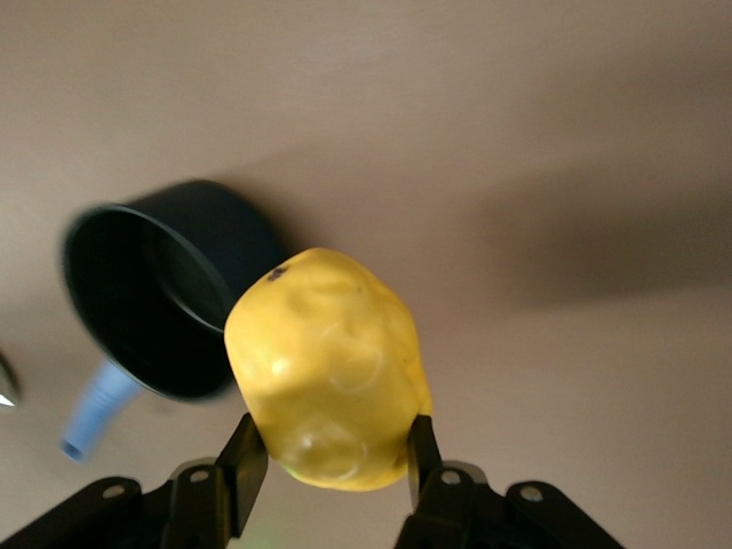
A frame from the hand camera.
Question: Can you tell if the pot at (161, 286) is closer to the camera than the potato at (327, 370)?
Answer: no

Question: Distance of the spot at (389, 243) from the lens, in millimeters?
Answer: Roughly 329 millimeters.

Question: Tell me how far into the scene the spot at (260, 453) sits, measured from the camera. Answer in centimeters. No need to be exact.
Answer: 15 centimeters or so.

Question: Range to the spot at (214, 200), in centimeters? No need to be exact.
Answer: 34 centimeters.

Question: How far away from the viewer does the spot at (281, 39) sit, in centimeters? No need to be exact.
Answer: The spot at (281, 39) sits about 29 centimeters away.

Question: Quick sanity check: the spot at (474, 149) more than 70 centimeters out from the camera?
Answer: no

